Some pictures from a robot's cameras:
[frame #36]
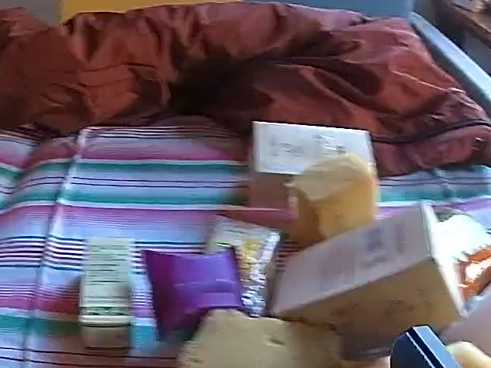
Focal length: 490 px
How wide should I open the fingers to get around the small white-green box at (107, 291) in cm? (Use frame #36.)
About 3.1 cm.

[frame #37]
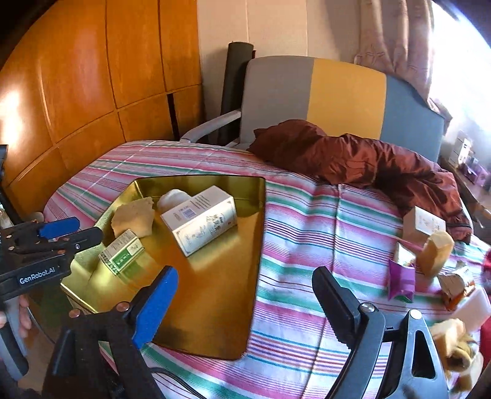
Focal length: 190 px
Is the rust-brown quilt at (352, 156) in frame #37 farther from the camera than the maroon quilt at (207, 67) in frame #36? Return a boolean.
False

